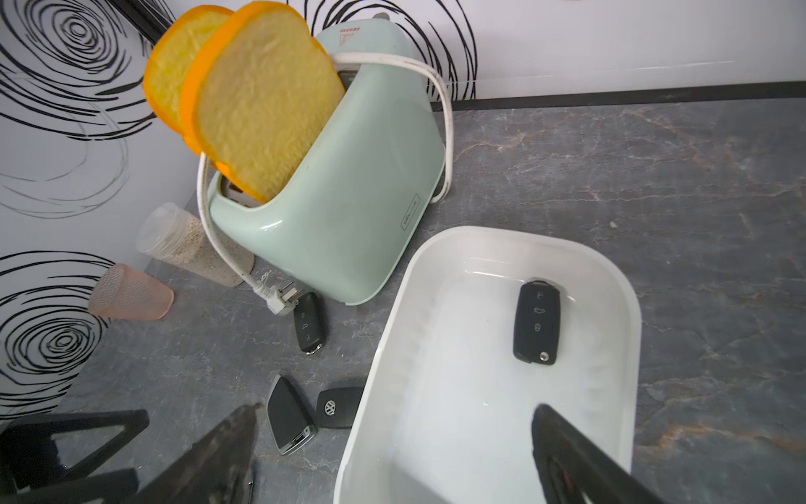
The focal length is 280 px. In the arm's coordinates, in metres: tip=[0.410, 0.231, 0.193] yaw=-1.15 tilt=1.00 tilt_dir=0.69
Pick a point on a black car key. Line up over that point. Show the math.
Black car key: pixel (535, 338)
Where the gripper would land: (477, 411)
Offset right in the image: about 0.056 m
Offset up in the image: about 0.049 m
Image right, in the arm's axes = (cos(yaw), sin(yaw)) = (cos(-1.15), sin(-1.15)) = (0.408, -0.913)
Image up, in the arm's axes = (-sin(yaw), cos(yaw)) = (0.913, 0.408)
Move = offset right * image right + offset up * image up = 0.056 * (0.408, -0.913) + 0.049 * (0.913, 0.408) = (0.068, -0.031) m
New position = tip + move = (0.410, 0.231) + (0.068, -0.031) = (0.478, 0.200) m
Length of the move = sqrt(0.068^2 + (-0.031)^2) = 0.075 m
Already lined up (within 0.02 m)? 0.075 >= 0.02, so no
